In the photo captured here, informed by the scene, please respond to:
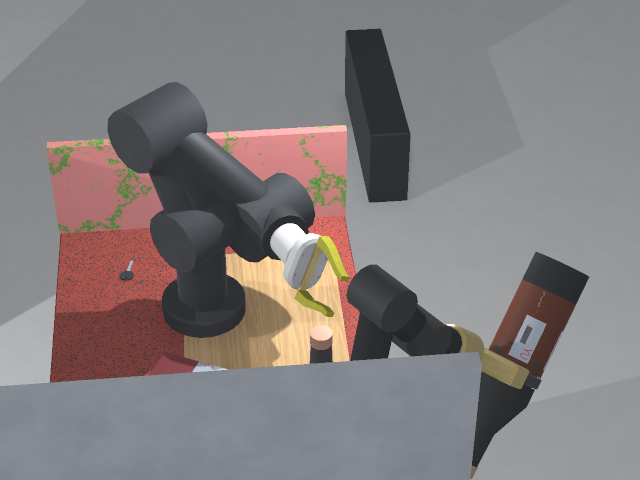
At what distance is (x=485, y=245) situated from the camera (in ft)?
12.441

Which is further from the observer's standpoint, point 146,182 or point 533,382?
point 146,182

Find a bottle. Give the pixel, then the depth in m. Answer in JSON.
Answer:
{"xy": [526, 342], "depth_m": 1.721}

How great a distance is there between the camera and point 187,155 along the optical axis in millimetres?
2097

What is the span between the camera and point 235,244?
218.7 centimetres

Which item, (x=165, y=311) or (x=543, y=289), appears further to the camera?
(x=165, y=311)

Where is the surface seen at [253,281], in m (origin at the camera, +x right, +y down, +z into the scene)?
(-0.115, 0.072, 2.344)

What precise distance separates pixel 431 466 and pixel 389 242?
7.814 feet

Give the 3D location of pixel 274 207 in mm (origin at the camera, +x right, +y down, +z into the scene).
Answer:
(-72, -51, 2141)

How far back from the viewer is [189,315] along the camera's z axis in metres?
2.223

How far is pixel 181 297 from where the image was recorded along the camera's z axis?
223.4 cm

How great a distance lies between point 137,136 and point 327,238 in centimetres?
32.7

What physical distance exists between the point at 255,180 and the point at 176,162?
134mm

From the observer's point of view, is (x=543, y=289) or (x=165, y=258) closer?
(x=543, y=289)

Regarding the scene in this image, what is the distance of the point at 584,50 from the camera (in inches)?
181.96

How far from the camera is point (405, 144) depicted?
3.827 metres

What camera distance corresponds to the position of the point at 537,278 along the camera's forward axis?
5.673ft

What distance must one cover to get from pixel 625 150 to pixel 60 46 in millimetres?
1922
